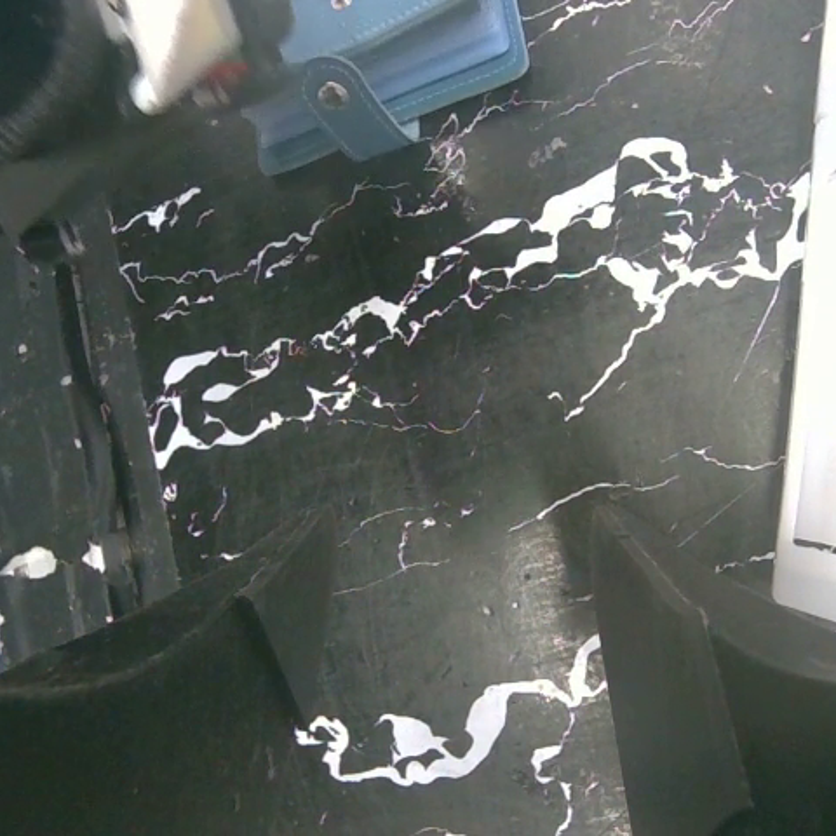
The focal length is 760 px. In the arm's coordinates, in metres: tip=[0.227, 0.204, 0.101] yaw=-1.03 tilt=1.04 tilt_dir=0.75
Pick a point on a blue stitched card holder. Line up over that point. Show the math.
Blue stitched card holder: at (391, 60)
Spot straight below the gripper: (557, 521)
Gap right in the picture ≈ -0.044 m
Gap up in the picture ≈ 0.145 m
Picture right, in the arm's axes = (cos(yaw), sin(yaw)) = (cos(-1.03), sin(-1.03)) = (0.515, -0.857)
Picture up, in the arm's axes = (-sin(yaw), cos(yaw)) = (0.857, 0.515)
Move = gap right * picture right + gap up * picture up = -0.044 * (0.515, -0.857) + 0.145 * (0.857, 0.515) = (0.102, 0.112) m
Target = tip + move = (0.227, 0.204) + (0.102, 0.112) = (0.329, 0.316) m
Distance to move = sqrt(0.102^2 + 0.112^2) = 0.151 m
Lined up to begin with (within 0.02 m)? 0.151 >= 0.02, so no
